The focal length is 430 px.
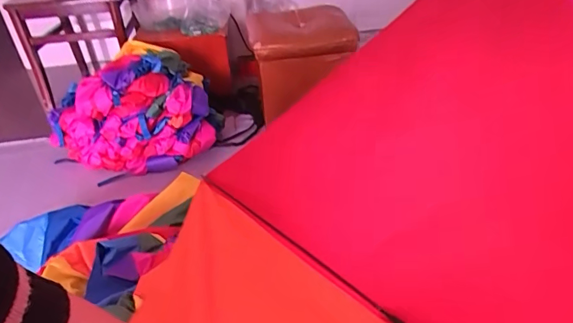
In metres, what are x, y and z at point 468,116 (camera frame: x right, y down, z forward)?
(0.159, -0.040, 0.379)

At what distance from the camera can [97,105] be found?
1217mm

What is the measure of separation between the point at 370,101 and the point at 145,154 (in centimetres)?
99.6

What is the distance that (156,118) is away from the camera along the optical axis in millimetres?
1216

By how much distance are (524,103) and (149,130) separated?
3.410 feet

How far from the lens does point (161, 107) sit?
120.8 centimetres

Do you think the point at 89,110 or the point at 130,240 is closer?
the point at 130,240

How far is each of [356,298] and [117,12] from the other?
1367mm

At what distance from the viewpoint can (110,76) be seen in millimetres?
1223

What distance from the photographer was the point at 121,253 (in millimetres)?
777

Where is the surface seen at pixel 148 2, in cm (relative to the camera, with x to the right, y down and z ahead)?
(-48.6, -56.0, 152.4)

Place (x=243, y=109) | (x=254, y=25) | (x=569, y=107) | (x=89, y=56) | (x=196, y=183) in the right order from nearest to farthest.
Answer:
1. (x=569, y=107)
2. (x=196, y=183)
3. (x=254, y=25)
4. (x=243, y=109)
5. (x=89, y=56)

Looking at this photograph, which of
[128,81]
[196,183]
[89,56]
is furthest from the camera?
[89,56]

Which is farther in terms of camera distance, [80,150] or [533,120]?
[80,150]

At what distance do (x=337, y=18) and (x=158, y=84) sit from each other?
0.565m

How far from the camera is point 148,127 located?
1.221 meters

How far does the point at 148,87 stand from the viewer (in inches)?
47.09

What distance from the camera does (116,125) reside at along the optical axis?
1.216 meters

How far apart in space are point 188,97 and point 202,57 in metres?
0.437

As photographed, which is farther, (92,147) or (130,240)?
(92,147)

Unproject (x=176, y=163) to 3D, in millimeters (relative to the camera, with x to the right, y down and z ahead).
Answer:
(-327, 7, 1282)

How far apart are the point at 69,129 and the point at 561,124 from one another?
1.222 meters

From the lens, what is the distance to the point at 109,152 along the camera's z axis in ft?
4.069
